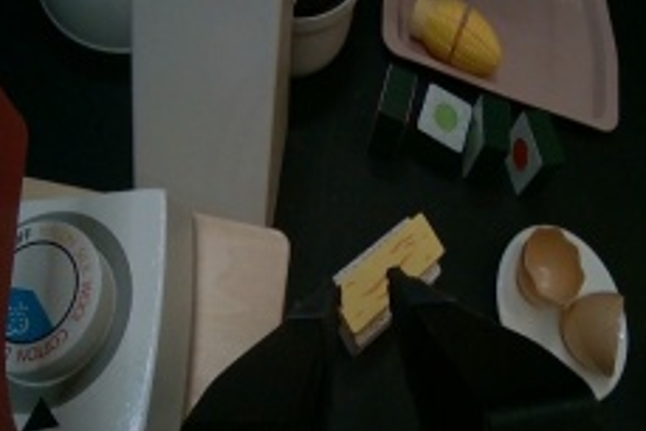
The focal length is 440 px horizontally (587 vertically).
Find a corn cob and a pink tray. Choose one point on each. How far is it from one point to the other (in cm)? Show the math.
Corn cob: pixel (452, 32), depth ~ 33.9 cm
Pink tray: pixel (551, 23), depth ~ 41.3 cm
Gap across the image ~ 11.4 cm
Depth gap = 41.3 - 33.9 = 7.4 cm
Total distance = sqrt(gap across the image**2 + depth gap**2) = sqrt(11.4**2 + 7.4**2) = 13.6 cm
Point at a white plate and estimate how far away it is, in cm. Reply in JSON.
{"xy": [537, 325], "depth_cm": 29.4}
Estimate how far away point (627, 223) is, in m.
0.352
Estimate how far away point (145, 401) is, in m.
0.117
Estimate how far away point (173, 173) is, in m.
0.240
